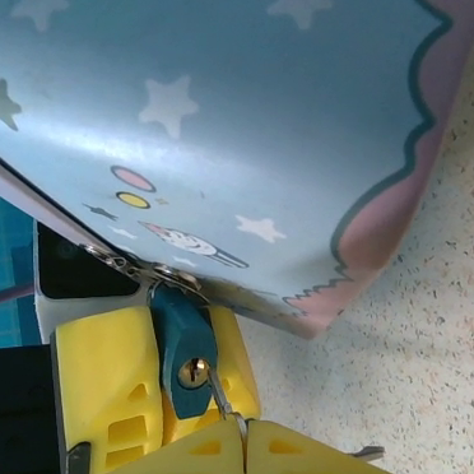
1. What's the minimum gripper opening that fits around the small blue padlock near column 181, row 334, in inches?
Around 0.5 inches, I'd say.
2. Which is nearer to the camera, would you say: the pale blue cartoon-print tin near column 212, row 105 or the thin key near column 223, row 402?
The closer one is the pale blue cartoon-print tin.
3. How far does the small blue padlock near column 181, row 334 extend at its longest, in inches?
It's about 1.3 inches long.
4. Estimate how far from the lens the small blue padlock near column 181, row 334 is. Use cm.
Looks like 11.4 centimetres.
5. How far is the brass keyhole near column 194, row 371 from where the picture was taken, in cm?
Close to 12.0 centimetres.
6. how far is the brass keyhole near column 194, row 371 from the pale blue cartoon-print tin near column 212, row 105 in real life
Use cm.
approx 7.5 centimetres
